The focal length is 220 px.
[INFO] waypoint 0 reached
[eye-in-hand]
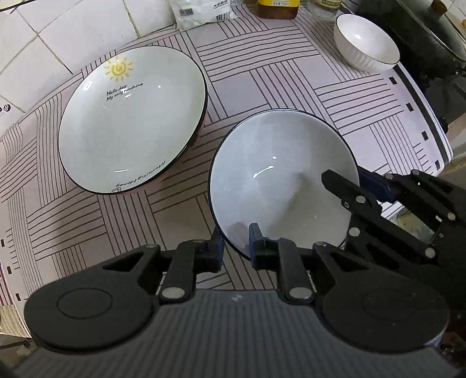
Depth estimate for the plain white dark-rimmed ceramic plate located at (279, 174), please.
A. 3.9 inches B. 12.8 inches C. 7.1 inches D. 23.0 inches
C. 7.1 inches

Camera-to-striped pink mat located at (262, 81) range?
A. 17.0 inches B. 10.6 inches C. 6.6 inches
B. 10.6 inches

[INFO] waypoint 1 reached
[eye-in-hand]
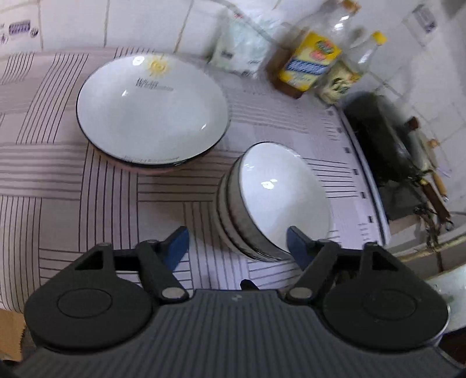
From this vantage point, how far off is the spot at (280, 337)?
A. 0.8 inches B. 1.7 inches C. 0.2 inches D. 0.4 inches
B. 1.7 inches

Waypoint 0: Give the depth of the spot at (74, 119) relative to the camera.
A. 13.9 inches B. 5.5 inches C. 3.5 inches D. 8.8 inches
D. 8.8 inches

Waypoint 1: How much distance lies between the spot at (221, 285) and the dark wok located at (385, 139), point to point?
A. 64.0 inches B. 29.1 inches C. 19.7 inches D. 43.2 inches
C. 19.7 inches

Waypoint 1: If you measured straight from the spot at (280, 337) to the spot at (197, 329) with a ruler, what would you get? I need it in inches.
0.8 inches

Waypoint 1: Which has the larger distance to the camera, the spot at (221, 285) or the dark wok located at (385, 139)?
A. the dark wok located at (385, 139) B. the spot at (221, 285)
A. the dark wok located at (385, 139)

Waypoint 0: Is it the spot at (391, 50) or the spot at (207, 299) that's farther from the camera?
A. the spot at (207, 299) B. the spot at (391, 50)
B. the spot at (391, 50)

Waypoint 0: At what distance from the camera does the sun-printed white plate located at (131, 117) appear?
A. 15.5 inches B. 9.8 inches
B. 9.8 inches

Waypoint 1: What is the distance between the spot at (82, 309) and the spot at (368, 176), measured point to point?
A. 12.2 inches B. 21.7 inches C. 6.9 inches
B. 21.7 inches

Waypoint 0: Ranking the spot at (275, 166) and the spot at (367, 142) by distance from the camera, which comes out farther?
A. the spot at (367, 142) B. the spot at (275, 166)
A. the spot at (367, 142)

